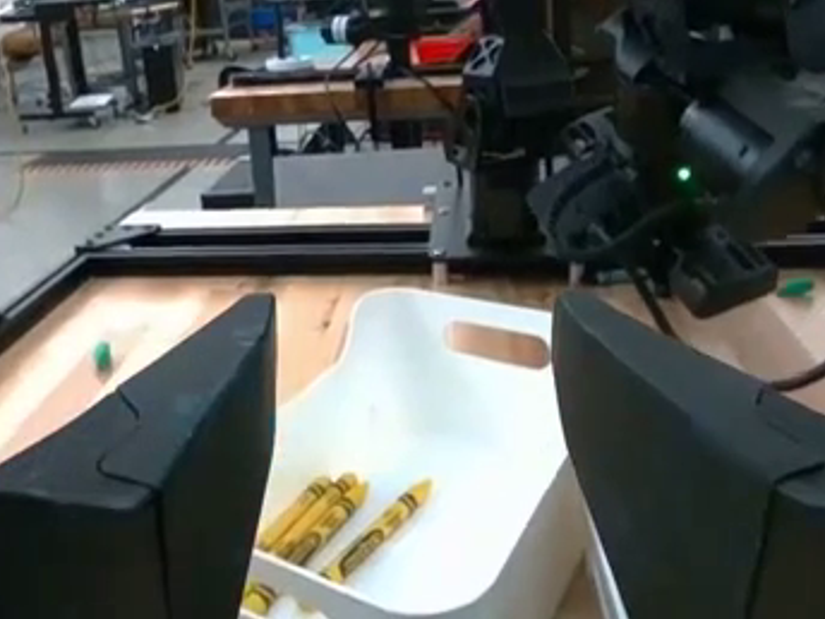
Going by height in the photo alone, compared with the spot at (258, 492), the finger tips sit higher.
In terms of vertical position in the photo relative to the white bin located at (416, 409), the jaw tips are further up.
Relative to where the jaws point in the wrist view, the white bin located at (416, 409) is 7 inches down.
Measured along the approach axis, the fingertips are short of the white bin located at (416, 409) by 10 inches.
